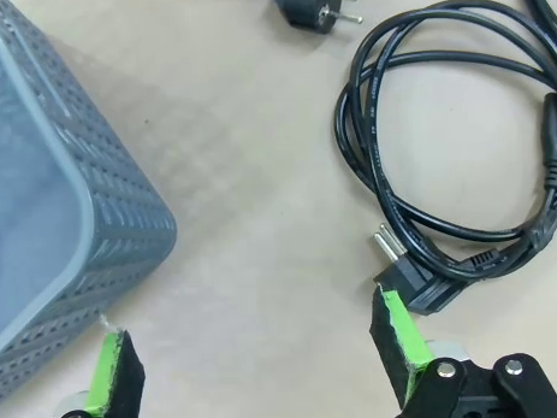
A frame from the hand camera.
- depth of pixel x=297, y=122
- approx. 25.0 centimetres
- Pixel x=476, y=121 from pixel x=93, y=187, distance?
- approx. 21.8 centimetres
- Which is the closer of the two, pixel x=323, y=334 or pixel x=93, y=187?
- pixel x=93, y=187
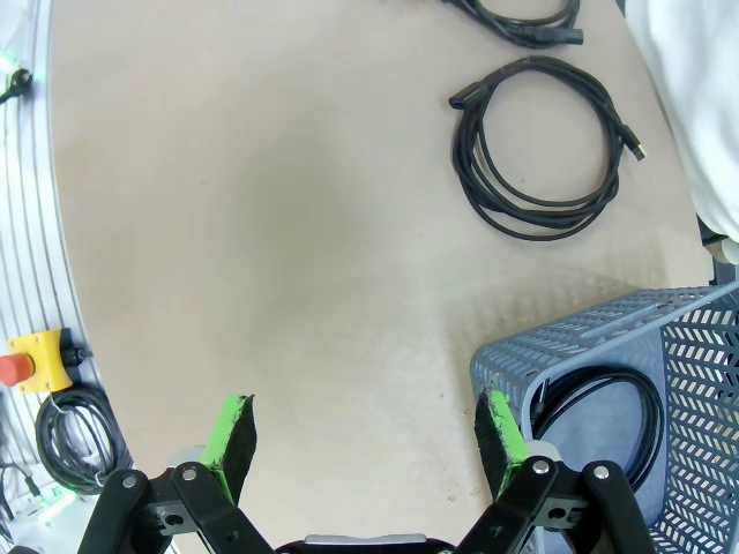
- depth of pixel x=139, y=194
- approx. 30.4 centimetres
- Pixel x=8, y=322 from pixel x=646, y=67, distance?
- approx. 85.8 centimetres
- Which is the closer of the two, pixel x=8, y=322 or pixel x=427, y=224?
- pixel x=427, y=224
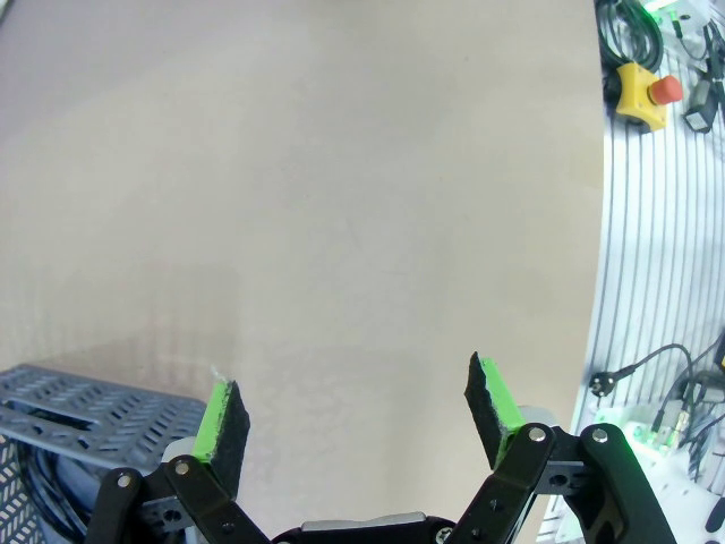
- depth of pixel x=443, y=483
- approx. 32.2 centimetres
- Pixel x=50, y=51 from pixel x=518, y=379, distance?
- approx. 50.0 centimetres
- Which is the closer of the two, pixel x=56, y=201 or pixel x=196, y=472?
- pixel x=196, y=472
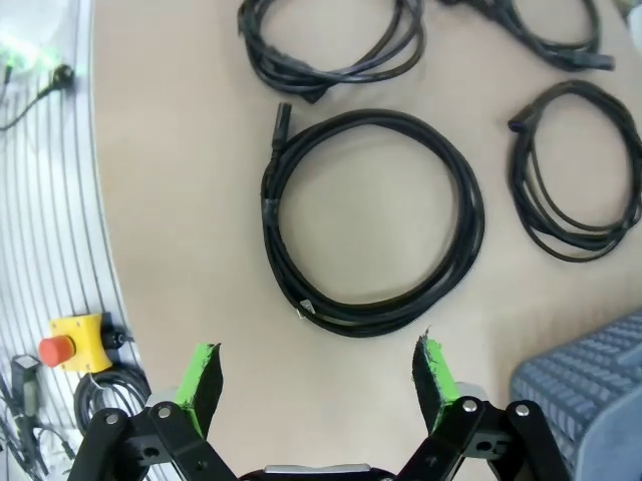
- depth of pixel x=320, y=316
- approx. 26.8 centimetres
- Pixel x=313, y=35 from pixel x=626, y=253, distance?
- approx. 35.2 centimetres
